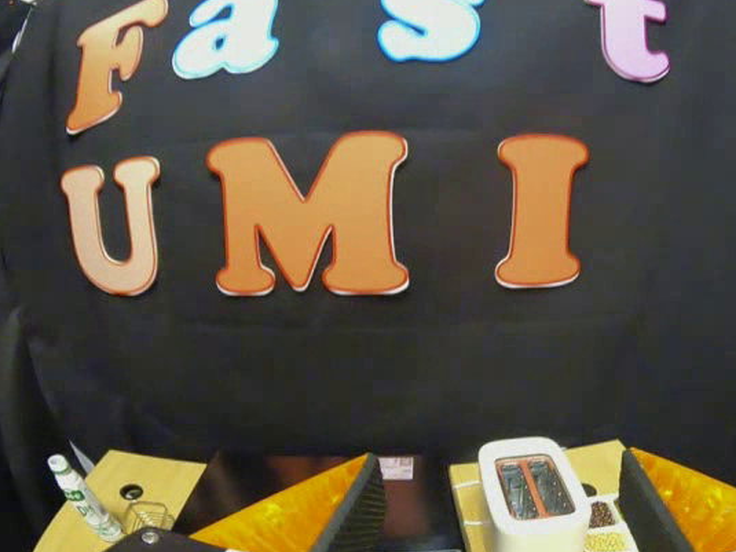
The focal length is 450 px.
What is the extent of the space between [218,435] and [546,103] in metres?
0.997

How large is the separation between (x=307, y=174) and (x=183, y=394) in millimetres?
576

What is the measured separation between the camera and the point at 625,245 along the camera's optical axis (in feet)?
2.353

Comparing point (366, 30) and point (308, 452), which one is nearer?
point (366, 30)

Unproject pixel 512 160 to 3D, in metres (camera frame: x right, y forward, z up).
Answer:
(0.238, 0.717, 0.229)

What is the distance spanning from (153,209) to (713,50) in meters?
1.207

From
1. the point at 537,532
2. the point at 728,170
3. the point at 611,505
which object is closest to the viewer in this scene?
the point at 537,532

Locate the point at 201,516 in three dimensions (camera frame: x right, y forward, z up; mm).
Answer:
(-217, 426, -307)

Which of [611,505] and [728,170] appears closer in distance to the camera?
[611,505]

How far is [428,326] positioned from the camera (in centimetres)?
77.7

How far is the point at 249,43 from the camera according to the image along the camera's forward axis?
74.0 centimetres

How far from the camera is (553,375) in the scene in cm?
77.1

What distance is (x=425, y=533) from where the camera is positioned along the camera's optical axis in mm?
377

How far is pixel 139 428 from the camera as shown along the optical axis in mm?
941

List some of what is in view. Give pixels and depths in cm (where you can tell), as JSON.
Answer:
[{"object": "white bottle", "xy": [81, 496]}, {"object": "white two-slot toaster", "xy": [534, 507], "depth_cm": 43.3}, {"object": "clear glass", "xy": [149, 516]}]

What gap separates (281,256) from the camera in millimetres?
777

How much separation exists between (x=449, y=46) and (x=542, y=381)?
734 millimetres

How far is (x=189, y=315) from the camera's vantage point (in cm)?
83.4
